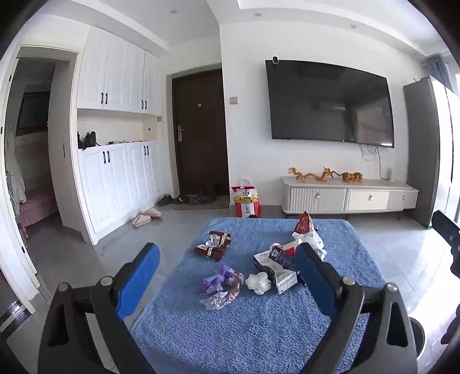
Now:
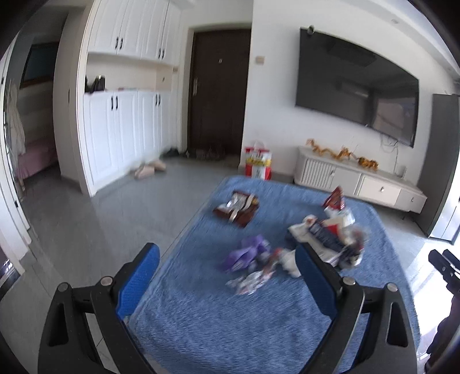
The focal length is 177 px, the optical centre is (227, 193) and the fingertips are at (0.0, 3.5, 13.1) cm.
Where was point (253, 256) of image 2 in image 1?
[221, 281]
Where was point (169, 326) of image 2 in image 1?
[158, 334]
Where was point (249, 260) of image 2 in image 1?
[218, 284]
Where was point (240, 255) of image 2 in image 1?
[210, 281]
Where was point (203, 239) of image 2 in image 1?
[186, 272]
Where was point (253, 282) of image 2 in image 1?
[220, 300]
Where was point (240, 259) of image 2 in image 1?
[211, 284]
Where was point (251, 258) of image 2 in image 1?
[219, 282]
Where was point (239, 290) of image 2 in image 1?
[210, 306]
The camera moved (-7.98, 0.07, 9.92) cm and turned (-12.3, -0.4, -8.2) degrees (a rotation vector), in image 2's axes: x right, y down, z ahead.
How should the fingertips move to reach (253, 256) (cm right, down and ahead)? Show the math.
Match in image 1: (221, 281)
Lens distortion: too large to triangulate
Depth by eye ≈ 29.9 cm
Right of the camera ≈ 4.6 cm
Down from the camera ≈ 11.1 cm
Offset = (right, down, depth) − fingertips = (4.6, 11.1, 29.9) − (0.0, 3.5, 13.1) = (4.6, 7.6, 16.8) cm
Is that point where the fingertips would close? no
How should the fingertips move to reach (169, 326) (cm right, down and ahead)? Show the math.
Match in image 1: (158, 334)
Lens distortion: too large to triangulate
Depth by eye ≈ 19.3 cm
Right of the camera ≈ -8.4 cm
Down from the camera ≈ 19.2 cm
Offset = (right, down, depth) − fingertips = (-8.4, 19.2, 19.3) − (0.0, 3.5, 13.1) = (-8.4, 15.7, 6.2) cm
Is that point where the fingertips would close? no
